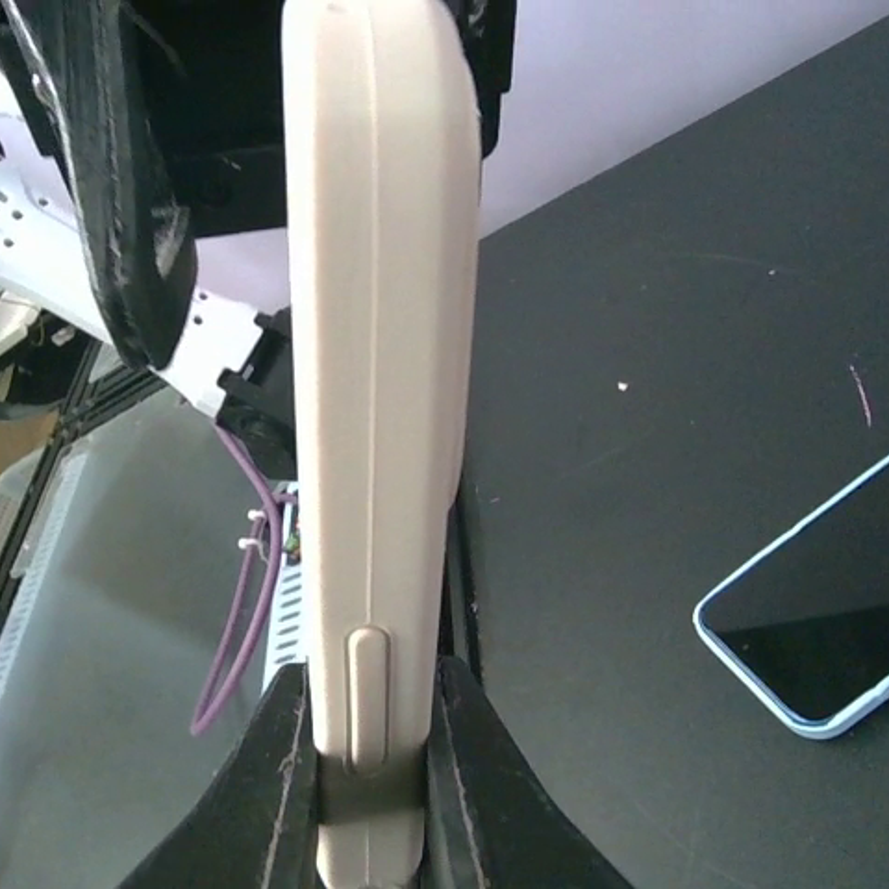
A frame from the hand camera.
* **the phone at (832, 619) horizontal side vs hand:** right
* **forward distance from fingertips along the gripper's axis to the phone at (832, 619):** 18 centimetres
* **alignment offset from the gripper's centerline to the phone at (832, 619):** right: 20 centimetres and down: 13 centimetres
